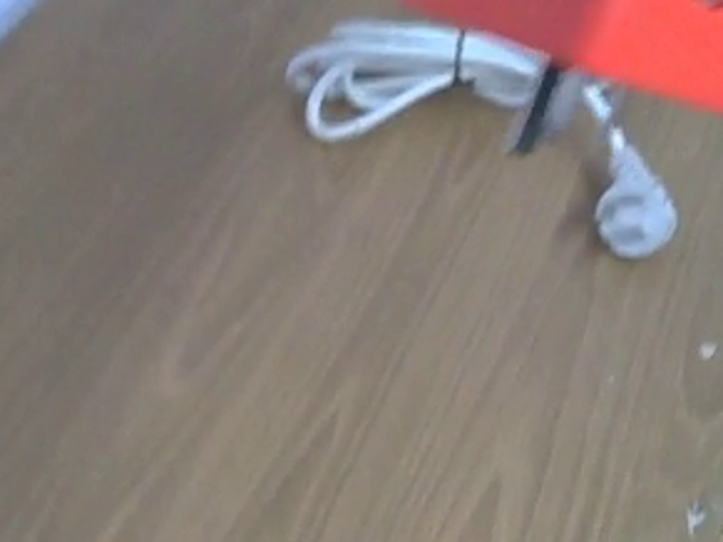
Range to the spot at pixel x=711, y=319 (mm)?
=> Depth: 447 millimeters.
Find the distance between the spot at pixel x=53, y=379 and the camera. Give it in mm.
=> 424 millimeters, roughly.
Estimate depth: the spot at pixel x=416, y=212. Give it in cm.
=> 48.9 centimeters from the camera.
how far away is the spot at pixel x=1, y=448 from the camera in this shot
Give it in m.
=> Maybe 0.401 meters.
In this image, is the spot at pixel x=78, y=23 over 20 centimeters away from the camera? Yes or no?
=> Yes.
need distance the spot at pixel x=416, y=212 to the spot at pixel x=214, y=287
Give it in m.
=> 0.107 meters
